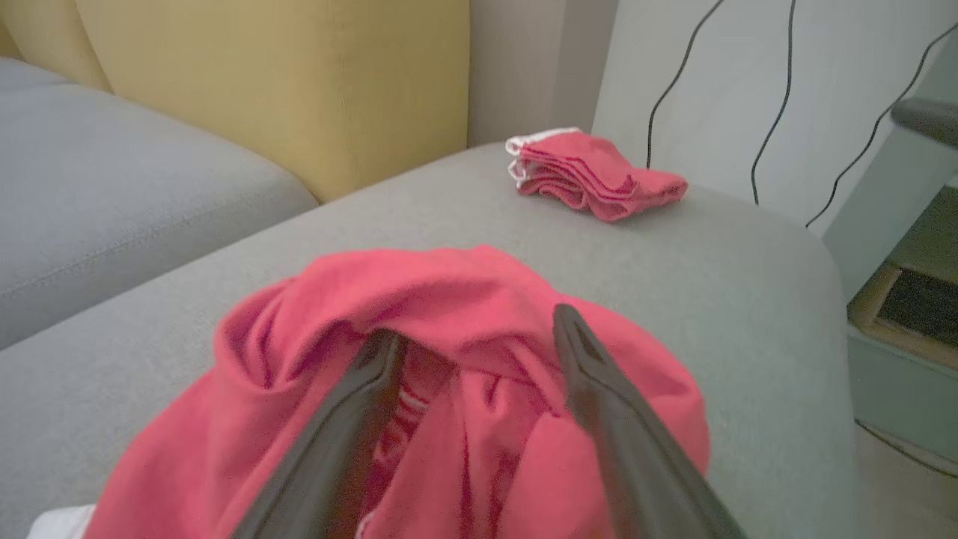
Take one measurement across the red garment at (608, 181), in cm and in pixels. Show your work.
Physical span ≈ 17.0 cm
Edges: (519, 152), (671, 202)
Apparent span = sqrt((671 - 519)^2 + (202 - 152)^2) = 160 px
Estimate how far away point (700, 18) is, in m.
0.613
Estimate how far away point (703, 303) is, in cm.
28.5
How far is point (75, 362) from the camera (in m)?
0.212
